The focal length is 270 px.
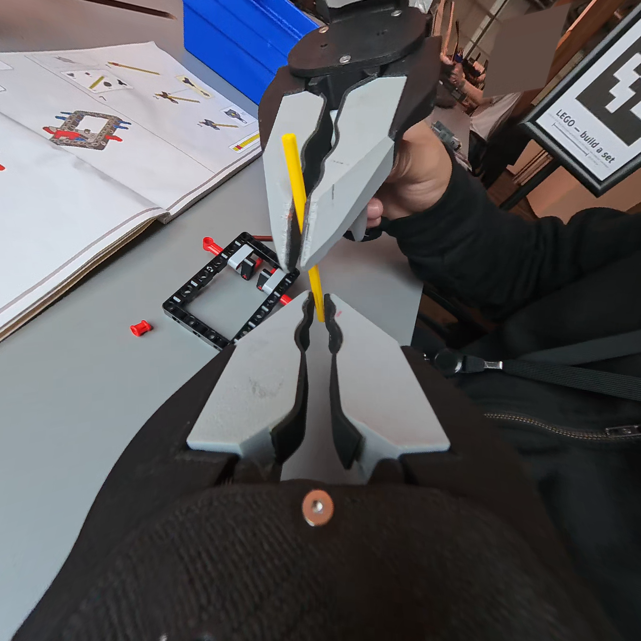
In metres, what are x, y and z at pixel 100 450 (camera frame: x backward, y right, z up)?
(-0.128, -0.105, -0.062)

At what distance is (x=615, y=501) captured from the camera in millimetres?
155

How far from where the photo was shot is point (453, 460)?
6.1 cm

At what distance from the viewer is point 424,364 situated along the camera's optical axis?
87 mm

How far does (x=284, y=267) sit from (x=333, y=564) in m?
0.091

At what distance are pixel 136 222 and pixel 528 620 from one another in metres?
0.243

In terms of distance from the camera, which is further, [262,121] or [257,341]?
[262,121]

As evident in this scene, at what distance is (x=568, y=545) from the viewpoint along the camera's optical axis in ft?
0.507

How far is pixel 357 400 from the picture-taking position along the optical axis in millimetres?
75

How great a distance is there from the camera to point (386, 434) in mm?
67

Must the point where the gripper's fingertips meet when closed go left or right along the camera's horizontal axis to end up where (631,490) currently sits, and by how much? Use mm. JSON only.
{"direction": "right", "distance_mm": 180}

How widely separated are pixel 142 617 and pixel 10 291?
179 mm

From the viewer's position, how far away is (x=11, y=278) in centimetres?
14.4

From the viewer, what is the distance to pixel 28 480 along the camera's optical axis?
11.2 cm

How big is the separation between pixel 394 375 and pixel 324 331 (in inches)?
6.02

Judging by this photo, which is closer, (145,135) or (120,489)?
(120,489)

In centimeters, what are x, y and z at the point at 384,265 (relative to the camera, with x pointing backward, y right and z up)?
(-34.0, 8.1, 6.9)

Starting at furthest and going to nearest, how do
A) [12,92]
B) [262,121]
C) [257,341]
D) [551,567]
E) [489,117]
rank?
[489,117], [12,92], [262,121], [257,341], [551,567]

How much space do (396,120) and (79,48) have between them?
39.7 centimetres

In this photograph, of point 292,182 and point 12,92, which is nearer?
point 292,182

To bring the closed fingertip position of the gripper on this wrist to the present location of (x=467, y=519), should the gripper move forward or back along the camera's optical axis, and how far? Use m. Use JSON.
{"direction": "back", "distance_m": 0.104}

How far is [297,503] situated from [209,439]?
0.028 metres

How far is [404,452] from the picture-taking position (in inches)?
2.48

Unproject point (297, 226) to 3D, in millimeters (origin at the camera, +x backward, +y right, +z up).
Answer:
(-113, -10, 39)

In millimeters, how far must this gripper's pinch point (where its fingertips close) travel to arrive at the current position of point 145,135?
252

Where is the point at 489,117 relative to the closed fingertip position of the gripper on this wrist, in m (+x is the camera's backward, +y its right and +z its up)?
(-2.152, 1.449, 1.726)

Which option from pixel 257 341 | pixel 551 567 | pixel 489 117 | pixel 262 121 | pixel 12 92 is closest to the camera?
pixel 551 567
